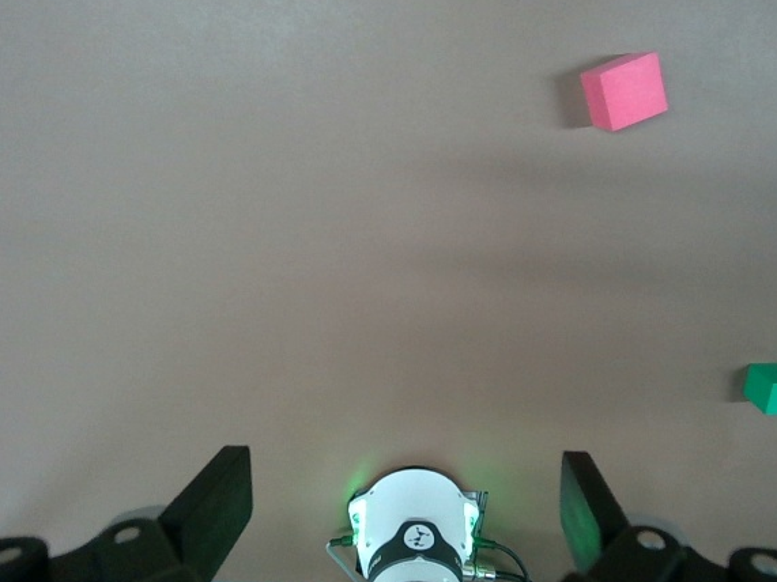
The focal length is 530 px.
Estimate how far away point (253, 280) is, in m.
0.632
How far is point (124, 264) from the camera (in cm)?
61.4
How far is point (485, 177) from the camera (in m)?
0.604
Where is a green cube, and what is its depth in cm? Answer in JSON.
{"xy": [776, 388], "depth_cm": 68.0}
